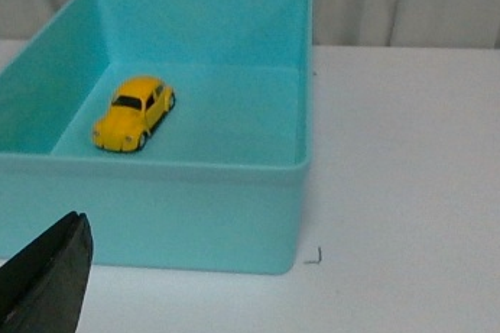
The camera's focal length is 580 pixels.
depth at the beetle (mm): 512
the beetle end-to-end length (mm): 84
the beetle width (mm): 45
